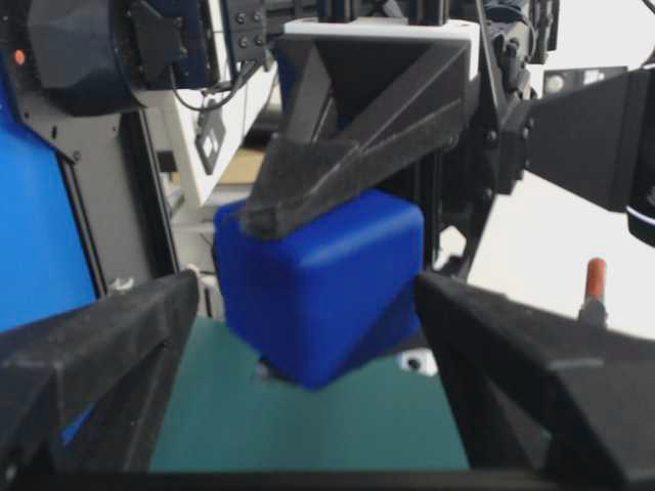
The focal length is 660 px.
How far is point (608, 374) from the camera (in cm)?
8.6
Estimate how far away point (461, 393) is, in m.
0.137
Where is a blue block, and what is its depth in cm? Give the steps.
Location: (319, 299)
Edge pixels: (318, 219), (331, 379)
Size in the image = √((331 − 318)² + (379 − 219)²) = 161 px
True size ≈ 3.9 cm
Distance from the camera = focal length × true size / size in the image = 660 × 3.9 / 161 = 16.0 cm
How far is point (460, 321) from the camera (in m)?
0.133
